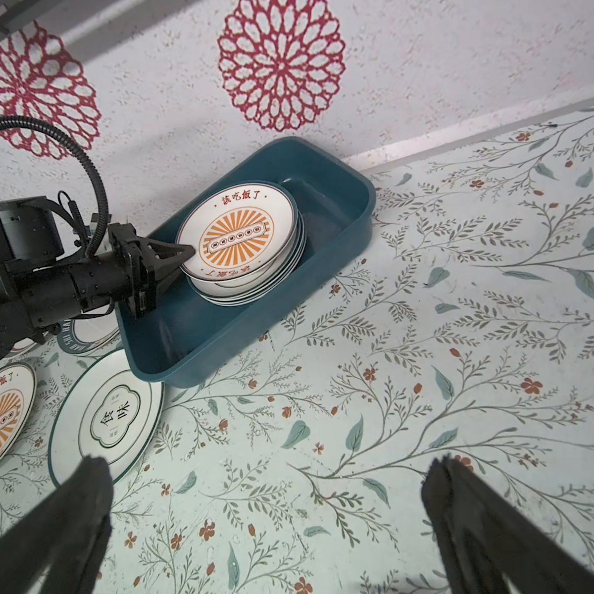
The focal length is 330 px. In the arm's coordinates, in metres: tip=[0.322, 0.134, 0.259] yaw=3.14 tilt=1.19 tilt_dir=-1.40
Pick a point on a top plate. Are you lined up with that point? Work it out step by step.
Top plate: pixel (238, 229)
Spot straight below the gripper: (395, 540)
Offset right in the picture ≈ -0.133 m
Offset up in the picture ≈ 0.346 m
Picture right, in the arm's axes = (cos(yaw), sin(yaw)) = (cos(3.14), sin(3.14)) = (-1.000, 0.002)
Picture up, in the arm's axes = (-sin(yaw), cos(yaw)) = (-0.002, -1.000)
Move = offset right × picture right + offset up × picture up = -0.133 × (-1.000, 0.002) + 0.346 × (-0.002, -1.000) = (0.132, -0.346) m
Target = tip + move = (0.322, 0.134) + (0.132, -0.346) = (0.454, -0.212) m
Distance to move = √(0.132² + (-0.346)²) = 0.370 m
Lined up (within 0.02 m)? 0.370 ≥ 0.02, so no
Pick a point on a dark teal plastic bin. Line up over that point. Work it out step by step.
Dark teal plastic bin: pixel (185, 339)
Spot straight below the gripper: (395, 540)
Offset right in the picture ≈ -0.233 m
Offset up in the picture ≈ 0.225 m
Picture right, in the arm's axes = (cos(yaw), sin(yaw)) = (cos(3.14), sin(3.14)) = (-1.000, 0.002)
Picture up, in the arm's axes = (-sin(yaw), cos(yaw)) = (-0.002, -1.000)
Move = offset right × picture right + offset up × picture up = -0.233 × (-1.000, 0.002) + 0.225 × (-0.002, -1.000) = (0.233, -0.225) m
Target = tip + move = (0.322, 0.134) + (0.233, -0.225) = (0.555, -0.091) m
Distance to move = √(0.233² + (-0.225)²) = 0.324 m
Already lined up (within 0.02 m)? 0.324 ≥ 0.02, so no
